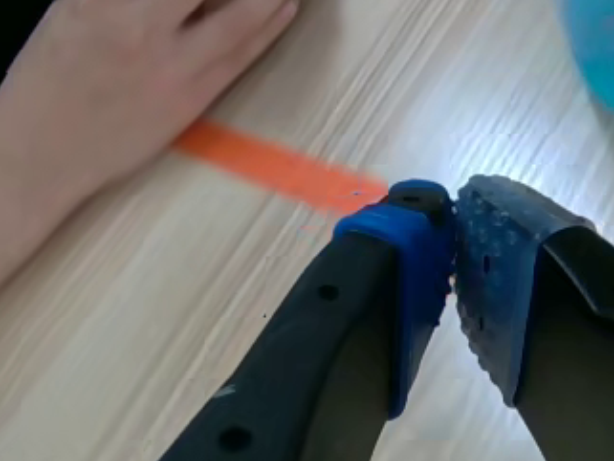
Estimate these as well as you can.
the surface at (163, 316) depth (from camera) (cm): 31.8
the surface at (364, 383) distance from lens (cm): 9.0
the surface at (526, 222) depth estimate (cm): 9.9
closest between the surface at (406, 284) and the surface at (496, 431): surface at (406, 284)
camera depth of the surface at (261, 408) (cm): 7.2
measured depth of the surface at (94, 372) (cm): 32.0
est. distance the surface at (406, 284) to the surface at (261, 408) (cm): 3.7
